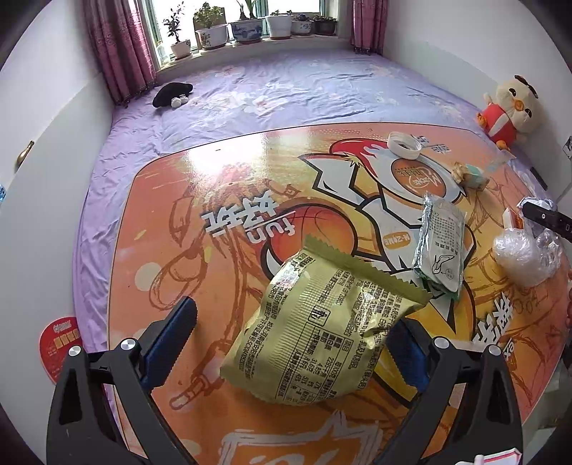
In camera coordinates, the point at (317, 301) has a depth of 7.2 centimetres.
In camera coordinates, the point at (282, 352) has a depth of 6.7 centimetres.
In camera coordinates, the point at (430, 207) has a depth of 14.6 centimetres.
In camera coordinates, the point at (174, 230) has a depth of 14.8 centimetres.
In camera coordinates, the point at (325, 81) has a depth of 92.8 centimetres.
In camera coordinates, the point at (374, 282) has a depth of 8.1 centimetres.
